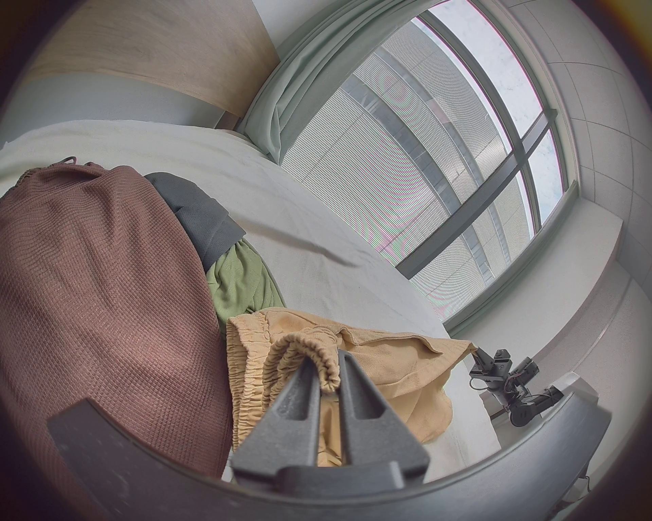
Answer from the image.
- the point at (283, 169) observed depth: 92.0 centimeters.
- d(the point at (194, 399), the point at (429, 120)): 151.6 centimeters.
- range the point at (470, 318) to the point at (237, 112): 259.3 centimeters.
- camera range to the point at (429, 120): 86.4 centimeters.
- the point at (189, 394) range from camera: 8.1 centimeters.
